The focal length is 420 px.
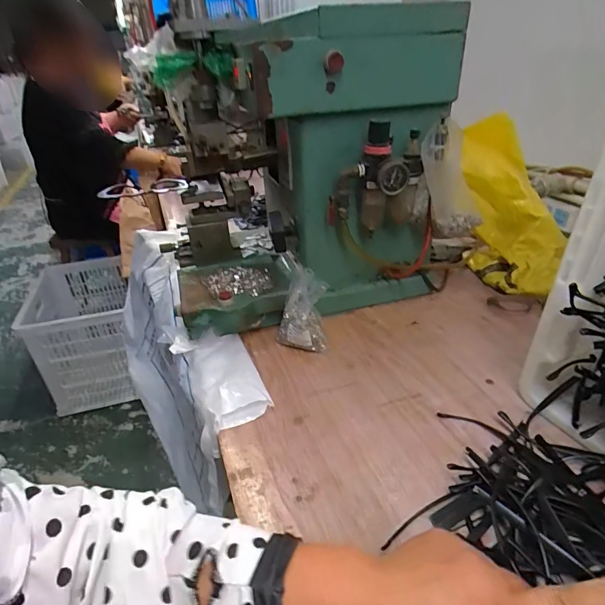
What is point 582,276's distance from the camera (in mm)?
411

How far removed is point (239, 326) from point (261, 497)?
0.271 m

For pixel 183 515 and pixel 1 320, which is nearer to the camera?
pixel 183 515

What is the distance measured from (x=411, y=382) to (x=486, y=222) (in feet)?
1.224

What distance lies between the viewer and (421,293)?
2.408 ft

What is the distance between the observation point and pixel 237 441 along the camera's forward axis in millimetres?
483

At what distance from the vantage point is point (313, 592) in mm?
259

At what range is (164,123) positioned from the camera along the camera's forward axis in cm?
167.3

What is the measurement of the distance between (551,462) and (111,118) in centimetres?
177.9

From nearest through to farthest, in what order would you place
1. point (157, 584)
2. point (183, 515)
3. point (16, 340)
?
point (157, 584) → point (183, 515) → point (16, 340)

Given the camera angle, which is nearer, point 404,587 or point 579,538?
point 404,587

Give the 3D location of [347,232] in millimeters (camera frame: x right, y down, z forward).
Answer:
(66, -104, 615)

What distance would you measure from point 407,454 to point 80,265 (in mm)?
1702

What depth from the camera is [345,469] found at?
44.4 centimetres

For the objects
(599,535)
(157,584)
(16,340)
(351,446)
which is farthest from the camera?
(16,340)

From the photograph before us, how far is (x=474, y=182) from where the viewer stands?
72.7 centimetres

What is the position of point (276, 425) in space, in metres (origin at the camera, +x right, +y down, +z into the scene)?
(-0.031, 0.147, 0.498)

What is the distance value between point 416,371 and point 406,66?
52.7 cm

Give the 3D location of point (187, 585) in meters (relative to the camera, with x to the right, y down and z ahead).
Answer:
(-0.072, 0.176, 0.259)

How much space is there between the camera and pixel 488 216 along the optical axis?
2.478 ft

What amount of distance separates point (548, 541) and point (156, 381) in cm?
88.7

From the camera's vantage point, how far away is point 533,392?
48.8cm

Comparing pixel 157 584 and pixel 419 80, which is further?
pixel 419 80
